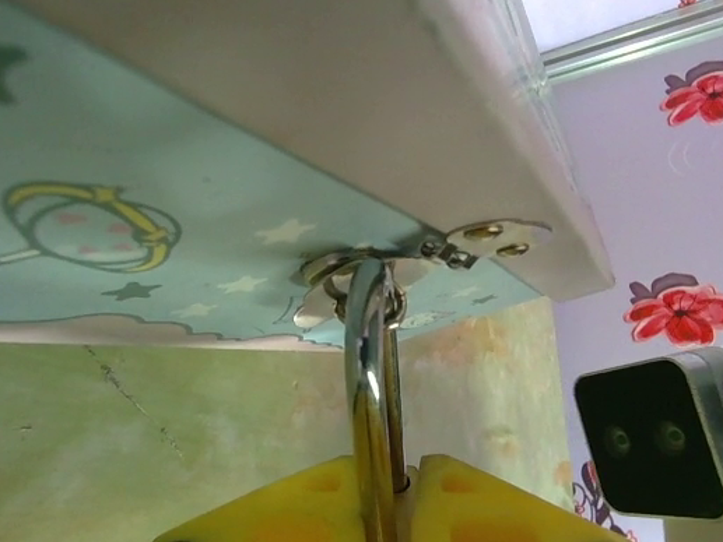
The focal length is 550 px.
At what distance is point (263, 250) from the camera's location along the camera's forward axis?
0.241 feet

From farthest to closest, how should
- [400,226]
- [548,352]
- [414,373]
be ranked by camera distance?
[548,352]
[414,373]
[400,226]

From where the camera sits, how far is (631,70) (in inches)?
28.27

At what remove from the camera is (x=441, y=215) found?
0.068 m

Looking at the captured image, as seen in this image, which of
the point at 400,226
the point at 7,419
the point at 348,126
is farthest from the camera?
the point at 7,419

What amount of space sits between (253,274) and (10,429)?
0.052 m

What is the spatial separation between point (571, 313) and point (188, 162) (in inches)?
26.96

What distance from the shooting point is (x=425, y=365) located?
0.260m

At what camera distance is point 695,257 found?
0.624 meters

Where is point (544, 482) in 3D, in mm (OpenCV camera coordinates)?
(152, 176, 445)

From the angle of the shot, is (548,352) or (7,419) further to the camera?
(548,352)

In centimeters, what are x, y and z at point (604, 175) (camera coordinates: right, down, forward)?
(31.5, -12.4, 70.0)

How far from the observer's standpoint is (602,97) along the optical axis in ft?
2.392

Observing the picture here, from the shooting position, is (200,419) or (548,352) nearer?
(200,419)

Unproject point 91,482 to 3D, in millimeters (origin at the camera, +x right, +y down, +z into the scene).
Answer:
(-51, 40, 105)

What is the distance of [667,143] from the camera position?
67.3 centimetres

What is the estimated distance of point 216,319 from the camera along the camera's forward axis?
0.105 meters

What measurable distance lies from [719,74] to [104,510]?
0.799 metres

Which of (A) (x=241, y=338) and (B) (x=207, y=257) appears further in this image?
(A) (x=241, y=338)

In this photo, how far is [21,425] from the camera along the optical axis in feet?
0.314

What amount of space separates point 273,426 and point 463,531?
0.096m

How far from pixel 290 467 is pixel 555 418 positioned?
0.441 metres

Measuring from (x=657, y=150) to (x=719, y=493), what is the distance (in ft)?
2.132
